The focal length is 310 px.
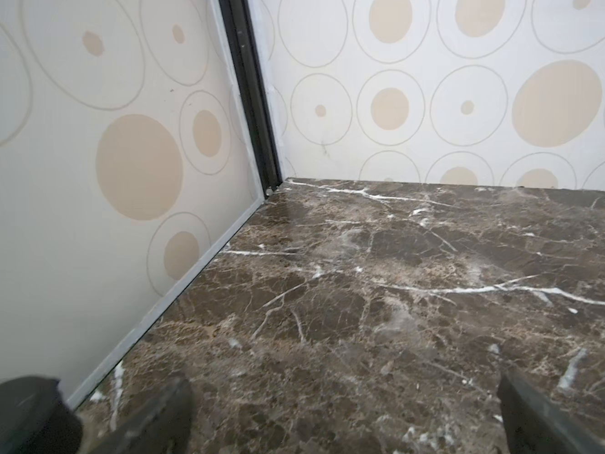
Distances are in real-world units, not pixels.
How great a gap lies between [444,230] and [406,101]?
0.664 ft

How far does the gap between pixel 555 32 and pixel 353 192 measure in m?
0.316

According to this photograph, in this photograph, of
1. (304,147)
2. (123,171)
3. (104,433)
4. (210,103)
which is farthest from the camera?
(304,147)

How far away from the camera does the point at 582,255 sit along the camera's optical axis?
269 millimetres

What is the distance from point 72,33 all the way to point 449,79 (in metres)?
0.415

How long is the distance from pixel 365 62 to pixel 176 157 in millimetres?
284

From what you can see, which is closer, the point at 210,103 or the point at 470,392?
the point at 470,392

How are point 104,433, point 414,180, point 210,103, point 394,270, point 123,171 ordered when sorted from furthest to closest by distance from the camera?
point 414,180 > point 210,103 > point 123,171 > point 394,270 > point 104,433

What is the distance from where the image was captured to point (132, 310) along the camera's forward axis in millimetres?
353

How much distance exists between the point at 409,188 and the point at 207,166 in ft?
0.949

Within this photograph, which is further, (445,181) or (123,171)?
(445,181)

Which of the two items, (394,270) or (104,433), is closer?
(104,433)

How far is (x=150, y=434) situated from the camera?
0.078 metres

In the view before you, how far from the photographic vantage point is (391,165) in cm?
48.8

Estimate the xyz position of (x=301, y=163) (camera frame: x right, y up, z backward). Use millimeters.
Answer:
(3, 106, -547)

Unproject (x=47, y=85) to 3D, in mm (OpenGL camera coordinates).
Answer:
(-198, 106, -272)

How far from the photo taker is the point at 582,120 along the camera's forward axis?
0.357 metres

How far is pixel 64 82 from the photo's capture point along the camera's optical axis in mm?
282

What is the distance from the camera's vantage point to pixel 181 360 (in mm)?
264

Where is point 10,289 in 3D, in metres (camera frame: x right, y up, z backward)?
(-0.213, -0.043, -0.261)

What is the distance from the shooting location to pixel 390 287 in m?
0.284

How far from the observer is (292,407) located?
0.213 meters

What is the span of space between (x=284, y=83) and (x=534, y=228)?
0.402 meters
